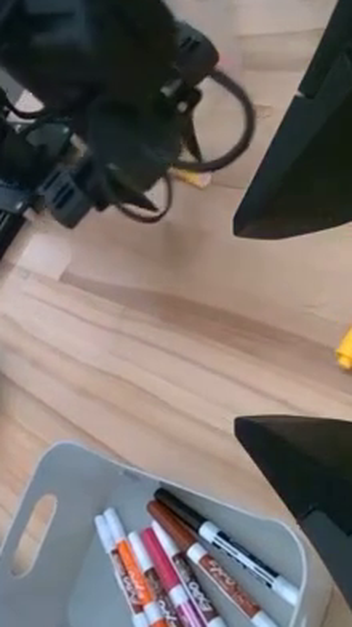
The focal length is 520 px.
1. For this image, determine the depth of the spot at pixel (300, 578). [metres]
approx. 0.297 metres
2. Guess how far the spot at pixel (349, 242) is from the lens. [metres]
approx. 0.395 metres
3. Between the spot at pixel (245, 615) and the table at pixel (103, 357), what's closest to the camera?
the spot at pixel (245, 615)
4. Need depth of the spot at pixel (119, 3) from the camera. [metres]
approx. 0.295 metres
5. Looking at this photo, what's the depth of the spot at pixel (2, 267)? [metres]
approx. 0.623 metres
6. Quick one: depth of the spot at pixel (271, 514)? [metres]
approx. 0.328 metres
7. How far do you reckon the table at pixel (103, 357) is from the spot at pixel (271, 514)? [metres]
approx. 0.212 metres
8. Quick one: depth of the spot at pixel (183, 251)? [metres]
approx. 0.480 metres
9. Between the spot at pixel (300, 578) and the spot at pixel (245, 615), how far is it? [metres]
approx. 0.040 metres
